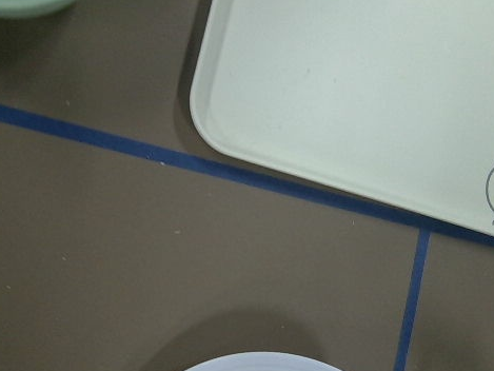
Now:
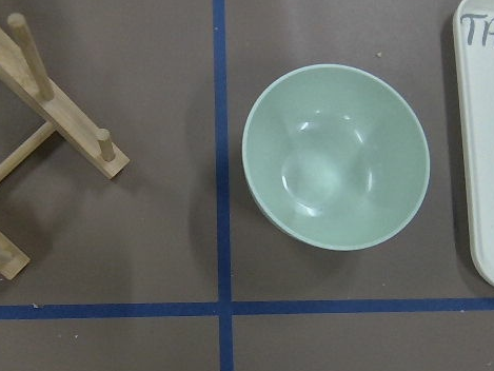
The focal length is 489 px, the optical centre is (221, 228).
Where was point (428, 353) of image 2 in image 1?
[104, 199]
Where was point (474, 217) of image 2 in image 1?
[204, 53]
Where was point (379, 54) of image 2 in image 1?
out of view
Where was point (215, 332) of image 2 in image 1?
out of view
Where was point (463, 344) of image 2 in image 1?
[153, 200]
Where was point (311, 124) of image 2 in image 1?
out of view
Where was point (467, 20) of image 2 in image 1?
out of view
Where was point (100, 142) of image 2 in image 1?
out of view
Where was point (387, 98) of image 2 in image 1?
out of view
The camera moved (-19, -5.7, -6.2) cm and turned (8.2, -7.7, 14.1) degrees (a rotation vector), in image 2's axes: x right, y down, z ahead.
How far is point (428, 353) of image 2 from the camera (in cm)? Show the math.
In image 1: (104, 199)
Lens distortion: small
Corrected for the turn = (104, 199) rotated by (-8.2, 7.7, -14.1) degrees = (176, 289)
Shift in x = 176 − 428 = -252 px
Pixels from centre = 176 − 221 = -45 px
Depth = (focal length × move right − pixels from centre × move ahead) / shift = (489 × (-19) − (-45) × (-6.2)) / (-252) = (-9291 − 279) / (-252) = -9570 / (-252) = 38.0 cm
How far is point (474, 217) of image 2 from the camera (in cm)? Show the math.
In image 1: (204, 53)
Lens distortion: small
Corrected for the turn = (204, 53) rotated by (-8.2, 7.7, -14.1) degrees = (237, 129)
Shift in x = 237 − 474 = -237 px
Pixels from centre = 237 − 221 = 16 px
Depth = (focal length × move right − pixels from centre × move ahead) / shift = (489 × (-19) − 16 × (-6.2)) / (-237) = (-9291 − (-99.2)) / (-237) = -9191.8 / (-237) = 38.8 cm
